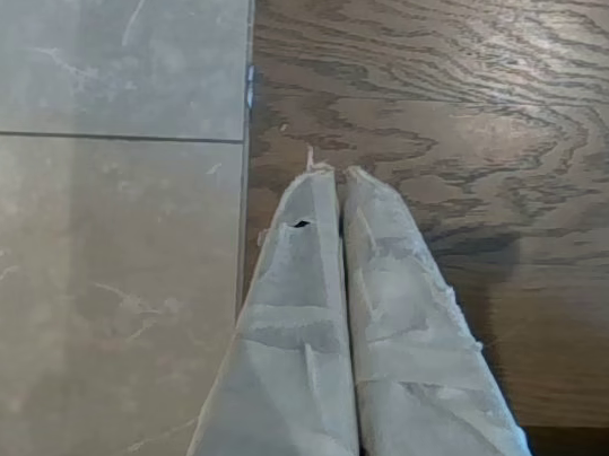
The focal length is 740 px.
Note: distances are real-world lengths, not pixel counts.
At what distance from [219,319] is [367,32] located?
0.260 m

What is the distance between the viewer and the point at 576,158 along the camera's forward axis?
0.589 meters

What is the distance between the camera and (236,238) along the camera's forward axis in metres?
0.584

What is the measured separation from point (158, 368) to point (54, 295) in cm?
10.4

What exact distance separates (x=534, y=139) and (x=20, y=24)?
425 mm

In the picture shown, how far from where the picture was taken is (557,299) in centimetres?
59.3

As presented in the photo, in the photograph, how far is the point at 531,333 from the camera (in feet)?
1.948

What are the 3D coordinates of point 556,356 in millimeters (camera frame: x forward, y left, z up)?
(594, -206, -104)

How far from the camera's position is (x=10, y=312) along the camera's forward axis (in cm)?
58.3

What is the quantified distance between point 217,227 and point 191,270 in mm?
41

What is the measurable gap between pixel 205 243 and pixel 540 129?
0.931ft

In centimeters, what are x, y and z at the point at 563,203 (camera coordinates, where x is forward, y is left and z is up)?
(59.0, -21.0, 1.9)

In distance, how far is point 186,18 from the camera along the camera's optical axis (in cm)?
58.0

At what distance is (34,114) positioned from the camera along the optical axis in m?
0.579

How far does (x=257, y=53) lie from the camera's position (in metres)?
0.583

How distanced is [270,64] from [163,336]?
0.236m

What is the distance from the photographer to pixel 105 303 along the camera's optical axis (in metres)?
0.582

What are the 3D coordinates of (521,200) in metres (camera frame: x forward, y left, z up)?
(0.590, -0.176, 0.022)
